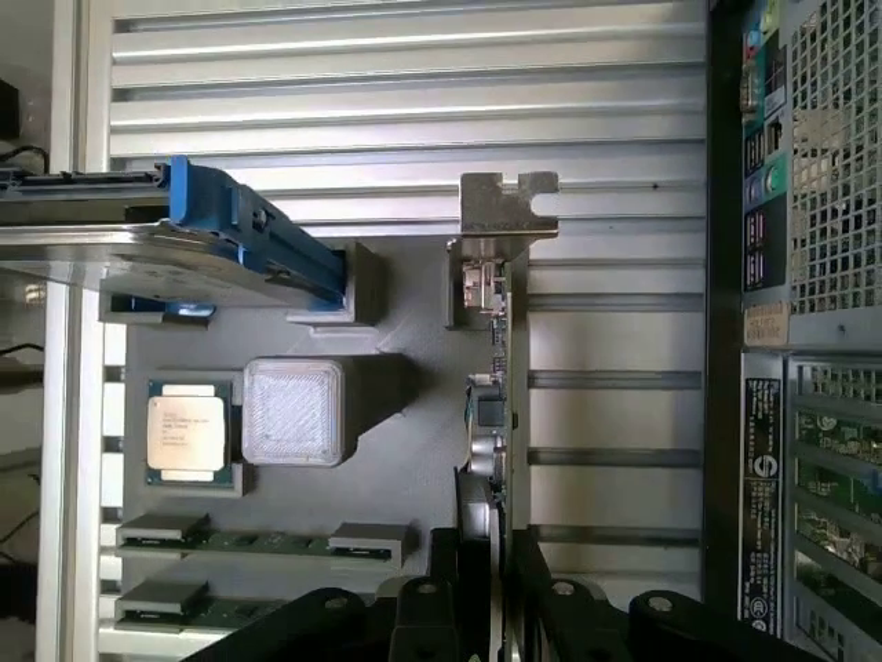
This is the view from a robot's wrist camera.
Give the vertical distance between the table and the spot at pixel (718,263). 0.8 inches
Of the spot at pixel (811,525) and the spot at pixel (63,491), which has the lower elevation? The spot at pixel (63,491)
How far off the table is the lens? 11.2 inches
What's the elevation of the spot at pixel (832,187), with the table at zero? 3.5 inches
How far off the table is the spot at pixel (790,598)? 0.9 inches
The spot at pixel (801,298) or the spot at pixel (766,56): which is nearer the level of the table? The spot at pixel (766,56)
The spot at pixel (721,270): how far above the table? 0.8 inches
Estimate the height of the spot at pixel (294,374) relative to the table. 5.7 inches
